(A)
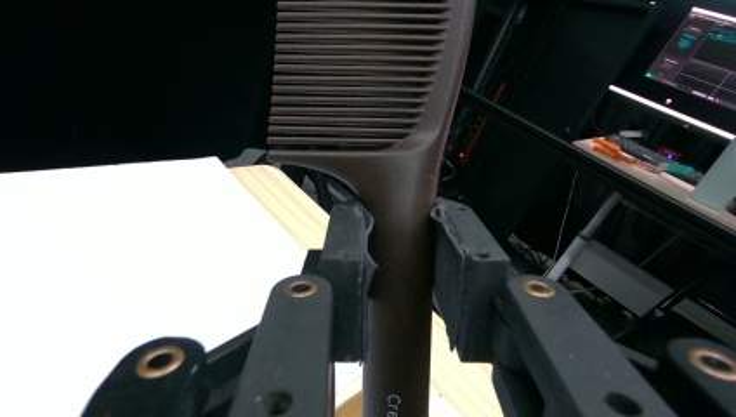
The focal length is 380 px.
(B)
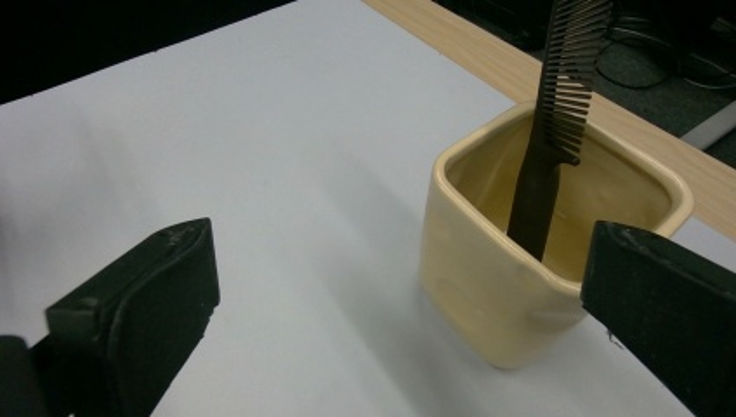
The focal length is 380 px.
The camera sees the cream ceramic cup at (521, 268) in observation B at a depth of 13.1 centimeters.
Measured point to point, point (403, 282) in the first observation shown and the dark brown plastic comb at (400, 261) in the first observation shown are 0.5 centimeters apart.
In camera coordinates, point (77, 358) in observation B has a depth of 5.2 centimeters.
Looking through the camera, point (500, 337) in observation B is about 17.5 centimeters away.
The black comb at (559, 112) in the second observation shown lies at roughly 15.7 centimeters from the camera.
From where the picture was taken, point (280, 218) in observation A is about 46.6 centimeters away.
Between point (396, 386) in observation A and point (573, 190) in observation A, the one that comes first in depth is point (396, 386) in observation A.
